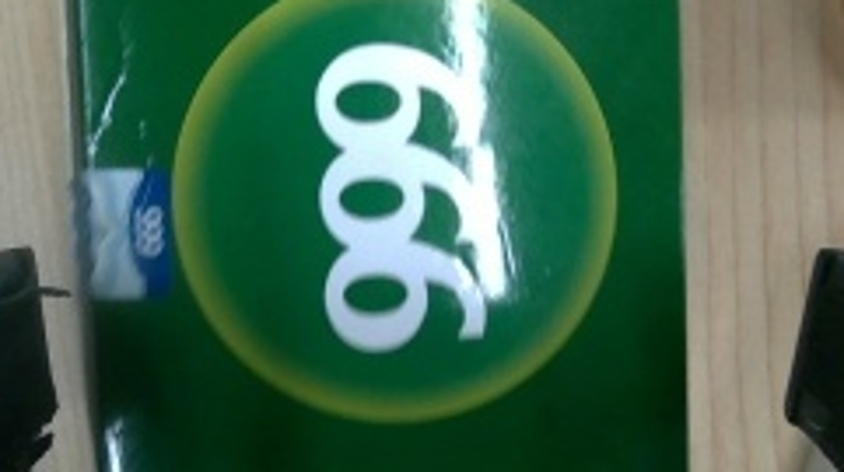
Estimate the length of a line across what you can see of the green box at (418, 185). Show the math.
Physical size: about 7.3 cm
Edges: (82, 202), (680, 172)
Size in the image = sqrt((680 - 82)^2 + (202 - 172)^2) = 599 px
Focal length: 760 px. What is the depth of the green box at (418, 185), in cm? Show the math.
Distance = focal length * physical size / size in the image = 760 * 7.3 / 599 = 9.3 cm
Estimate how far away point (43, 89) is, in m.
0.160
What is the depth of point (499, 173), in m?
0.092
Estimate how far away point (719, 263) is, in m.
0.176
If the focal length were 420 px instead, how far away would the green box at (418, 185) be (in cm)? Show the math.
Distance = focal length * physical size / size in the image = 420 * 7.3 / 599 = 5.1 cm
